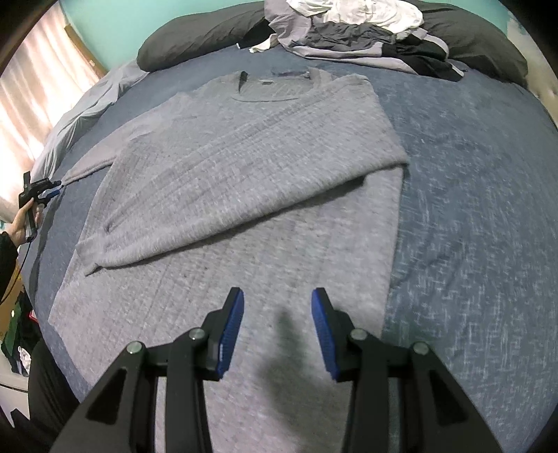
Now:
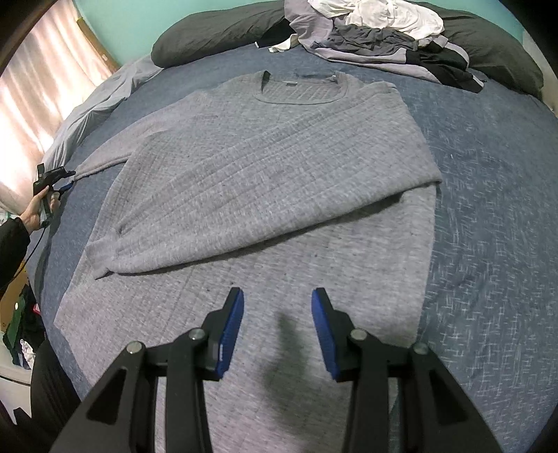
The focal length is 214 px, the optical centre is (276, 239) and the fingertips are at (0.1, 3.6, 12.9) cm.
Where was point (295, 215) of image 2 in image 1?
[260, 201]
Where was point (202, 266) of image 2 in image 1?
[179, 254]
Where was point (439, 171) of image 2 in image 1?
[406, 154]
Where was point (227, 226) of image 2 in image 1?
[201, 216]
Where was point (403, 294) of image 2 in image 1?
[366, 271]
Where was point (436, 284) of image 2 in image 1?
[406, 263]
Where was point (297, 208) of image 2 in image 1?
[262, 195]
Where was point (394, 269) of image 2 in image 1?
[357, 248]
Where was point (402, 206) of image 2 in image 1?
[365, 188]
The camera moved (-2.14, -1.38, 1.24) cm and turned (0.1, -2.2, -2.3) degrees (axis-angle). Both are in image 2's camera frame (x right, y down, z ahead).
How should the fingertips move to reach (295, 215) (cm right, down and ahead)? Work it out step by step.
Same point in image 1: (260, 201)
Lens distortion: small
Without the rotation = (260, 201) rotated by (-0.1, 2.2, 2.3) degrees = (270, 201)
Disparity in x = 270 - 295 = -25 px
Pixels from centre = 270 - 276 = -6 px
Depth = (focal length · move right - pixels from centre · move ahead) / disparity = (214 · (-2.14) - (-6) · 1.24) / (-25) = (-457.96 - (-7.44)) / (-25) = -450.52 / (-25) = 18.0 cm
Right of the camera = (x - centre x) · depth / focal length = (295 - 276) · 18.0 / 214 = 1.6 cm
Down from the camera = (y - centre y) · depth / focal length = (215 - 239) · 18.0 / 214 = -2.0 cm
Offset = (right, down, depth) - fingertips = (1.6, -2.0, 18.0) - (0.1, 3.6, 12.9) = (1.5, -5.6, 5.1) cm
Between the fingers? no
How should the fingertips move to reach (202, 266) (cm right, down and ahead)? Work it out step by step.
Same point in image 1: (179, 254)
Lens distortion: small
Without the rotation = (179, 254) rotated by (-0.1, 2.2, 2.3) degrees = (188, 250)
Disparity in y = 250 - 266 = -16 px
Pixels from centre = 250 - 239 = 11 px
Depth = (focal length · move down - pixels from centre · move ahead) / disparity = (214 · (-1.38) - 11 · 1.24) / (-16) = (-295.32 - 13.64) / (-16) = -308.96 / (-16) = 19.3 cm
Right of the camera ≈ -7.0 cm
Down from the camera ≈ 2.5 cm
Offset = (right, down, depth) - fingertips = (-7.0, 2.5, 19.3) - (0.1, 3.6, 12.9) = (-7.1, -1.1, 6.4) cm
Between the fingers? no
